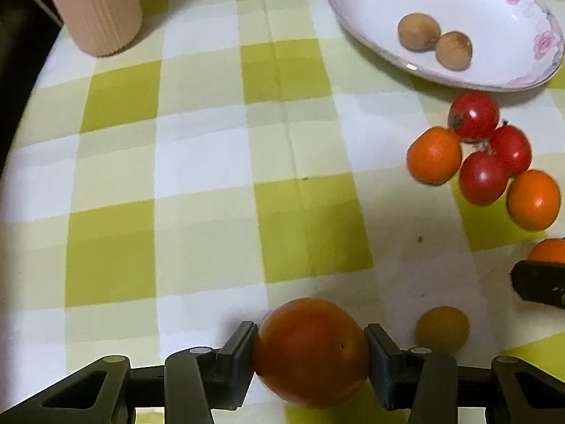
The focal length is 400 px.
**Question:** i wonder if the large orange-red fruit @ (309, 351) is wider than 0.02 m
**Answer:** Yes.

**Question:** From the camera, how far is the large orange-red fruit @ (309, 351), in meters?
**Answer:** 0.122 m.

